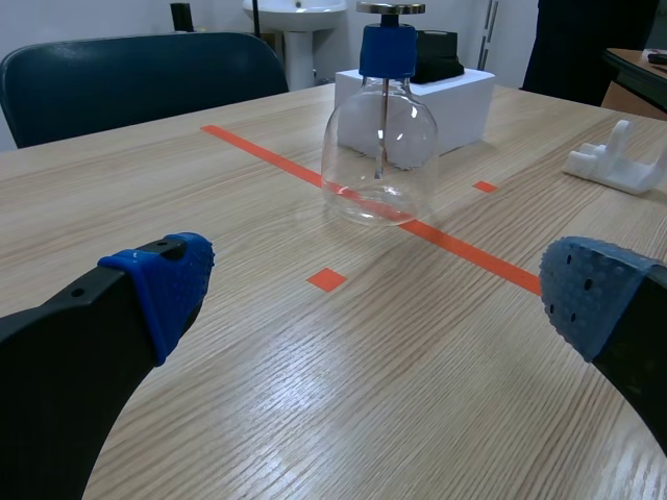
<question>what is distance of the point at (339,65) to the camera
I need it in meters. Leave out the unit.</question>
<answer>2.604</answer>
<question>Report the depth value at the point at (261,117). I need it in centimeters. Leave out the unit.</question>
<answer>55.3</answer>
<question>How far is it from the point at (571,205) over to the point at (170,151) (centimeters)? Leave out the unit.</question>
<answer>41.0</answer>
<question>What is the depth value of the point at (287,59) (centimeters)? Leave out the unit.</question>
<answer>242.9</answer>
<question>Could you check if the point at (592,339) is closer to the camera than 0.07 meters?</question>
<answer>no</answer>
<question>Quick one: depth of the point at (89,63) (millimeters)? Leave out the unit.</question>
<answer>552</answer>
